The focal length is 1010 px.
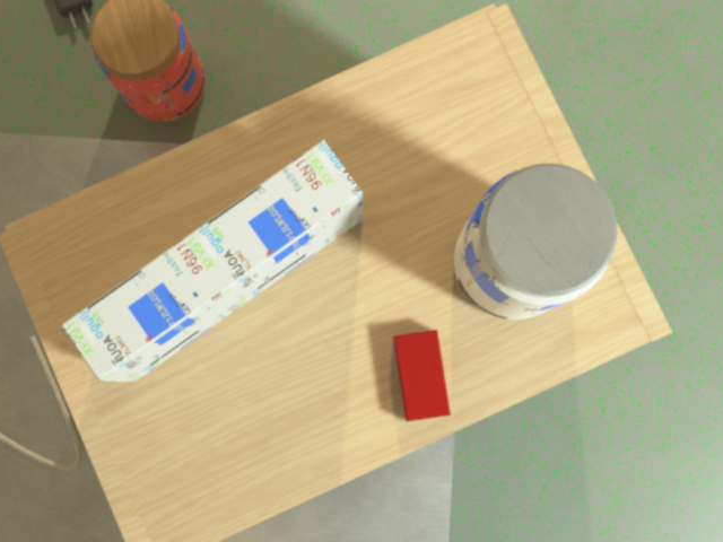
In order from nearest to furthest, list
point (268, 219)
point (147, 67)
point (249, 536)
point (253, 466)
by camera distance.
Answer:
point (268, 219) → point (253, 466) → point (147, 67) → point (249, 536)

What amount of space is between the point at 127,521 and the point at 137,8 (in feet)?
1.340

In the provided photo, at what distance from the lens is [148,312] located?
519mm

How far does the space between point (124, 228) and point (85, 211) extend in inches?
1.06

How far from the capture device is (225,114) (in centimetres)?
90.9

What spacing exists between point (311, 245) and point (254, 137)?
0.089m

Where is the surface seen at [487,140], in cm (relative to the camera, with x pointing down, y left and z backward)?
(-7.9, -7.7, -61.7)

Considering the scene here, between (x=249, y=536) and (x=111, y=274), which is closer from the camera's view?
(x=111, y=274)

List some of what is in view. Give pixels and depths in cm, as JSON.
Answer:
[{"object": "jar", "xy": [536, 242], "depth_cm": 48.3}, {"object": "block", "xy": [421, 375], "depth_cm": 58.3}]

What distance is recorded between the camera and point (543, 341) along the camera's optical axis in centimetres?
60.2

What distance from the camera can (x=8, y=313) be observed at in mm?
887

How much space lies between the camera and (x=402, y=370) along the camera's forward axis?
0.583 meters

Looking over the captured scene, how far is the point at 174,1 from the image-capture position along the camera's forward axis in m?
0.922

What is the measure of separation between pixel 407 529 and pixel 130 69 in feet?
1.460

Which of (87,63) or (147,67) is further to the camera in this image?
(87,63)

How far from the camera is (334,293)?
605 millimetres

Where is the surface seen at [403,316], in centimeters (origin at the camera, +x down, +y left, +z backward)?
(2.7, -2.5, -60.4)

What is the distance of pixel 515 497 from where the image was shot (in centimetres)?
86.8
